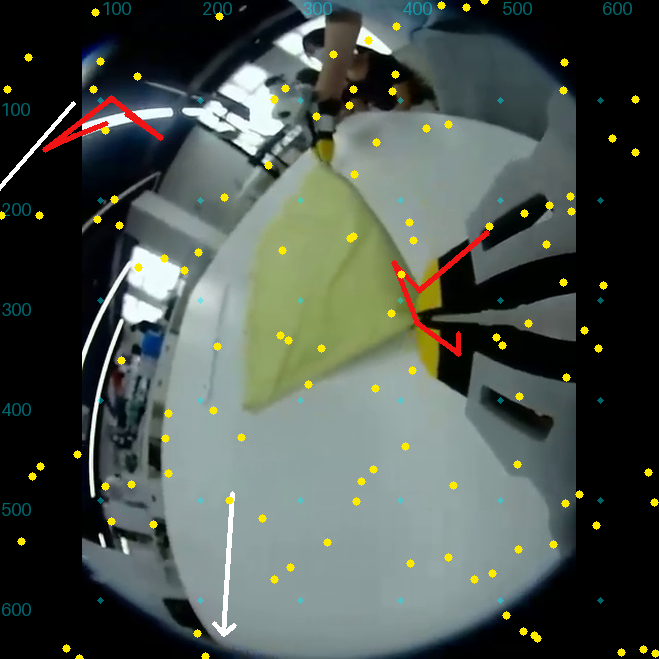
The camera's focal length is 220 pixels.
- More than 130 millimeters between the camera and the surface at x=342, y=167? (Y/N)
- Y
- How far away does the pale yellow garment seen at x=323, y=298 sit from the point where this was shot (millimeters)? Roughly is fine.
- 198 millimeters
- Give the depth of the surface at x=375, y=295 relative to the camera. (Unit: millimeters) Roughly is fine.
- 156 millimeters
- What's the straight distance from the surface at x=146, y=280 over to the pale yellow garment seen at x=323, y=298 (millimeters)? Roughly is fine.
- 5705 millimeters
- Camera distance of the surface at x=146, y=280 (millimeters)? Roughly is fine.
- 3887 millimeters
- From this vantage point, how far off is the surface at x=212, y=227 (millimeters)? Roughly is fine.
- 3814 millimeters
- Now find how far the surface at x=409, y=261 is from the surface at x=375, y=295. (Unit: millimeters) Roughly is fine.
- 37 millimeters
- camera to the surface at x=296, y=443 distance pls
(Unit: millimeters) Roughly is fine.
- 157 millimeters
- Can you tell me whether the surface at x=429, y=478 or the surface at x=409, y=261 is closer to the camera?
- the surface at x=429, y=478
